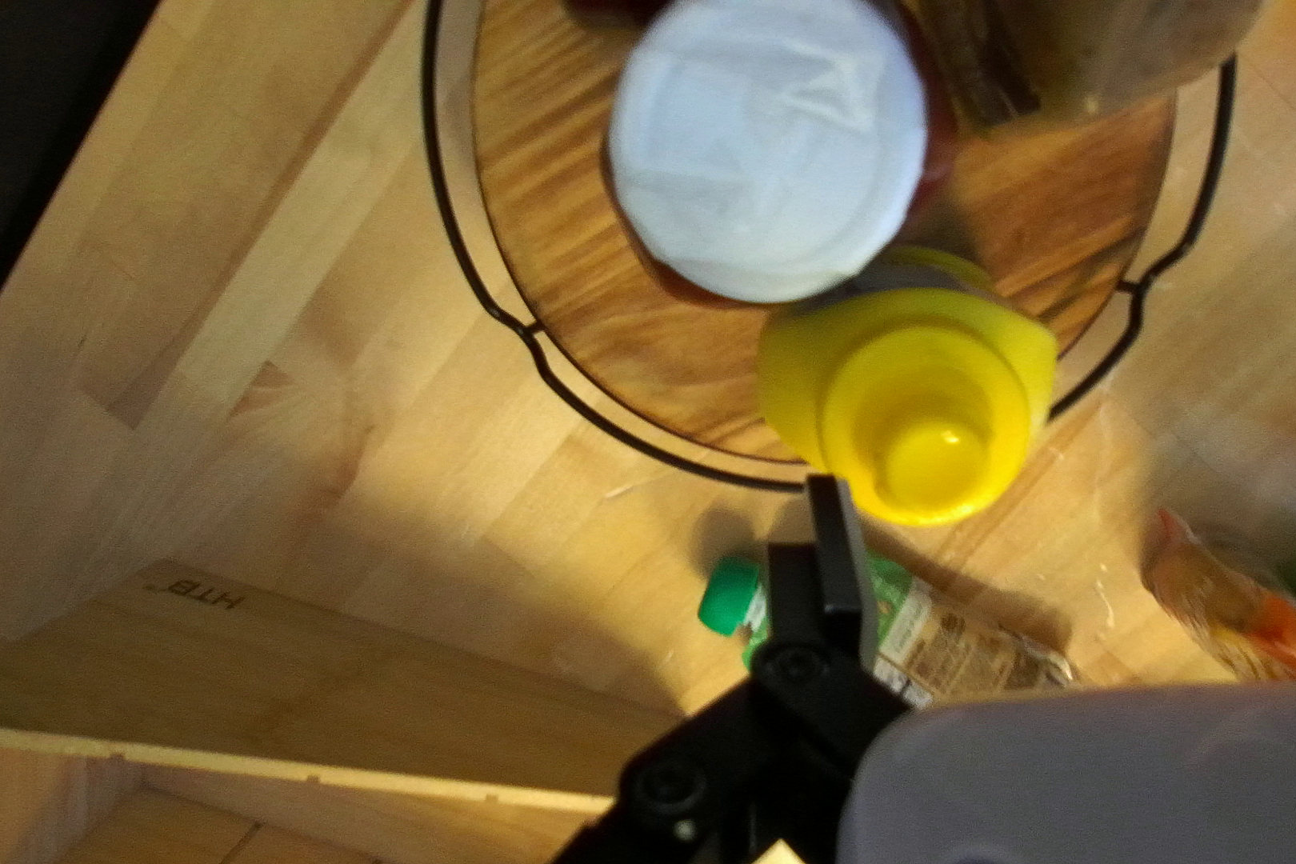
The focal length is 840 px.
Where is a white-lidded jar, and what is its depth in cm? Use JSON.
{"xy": [771, 148], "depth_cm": 13.5}
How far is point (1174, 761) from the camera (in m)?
0.074
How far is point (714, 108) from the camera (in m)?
0.135
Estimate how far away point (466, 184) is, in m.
0.308
